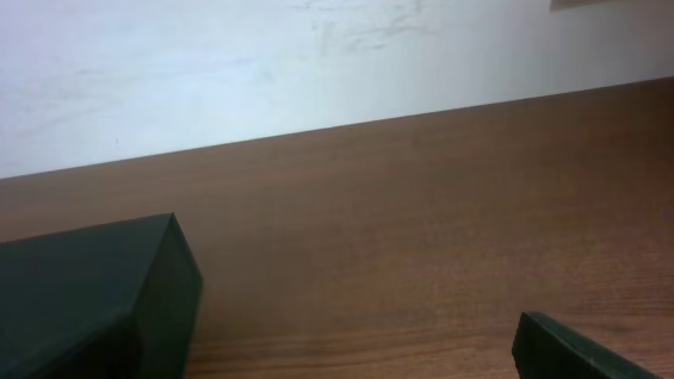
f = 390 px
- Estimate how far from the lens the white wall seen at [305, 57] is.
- That's 0.570 m.
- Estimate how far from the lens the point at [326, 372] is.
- That's 0.270 m.
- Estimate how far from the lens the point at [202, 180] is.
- That's 0.536 m.
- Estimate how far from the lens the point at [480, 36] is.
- That's 0.565 m.
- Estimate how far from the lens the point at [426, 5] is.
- That's 0.540 m.
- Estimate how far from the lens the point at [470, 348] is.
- That's 0.272 m.
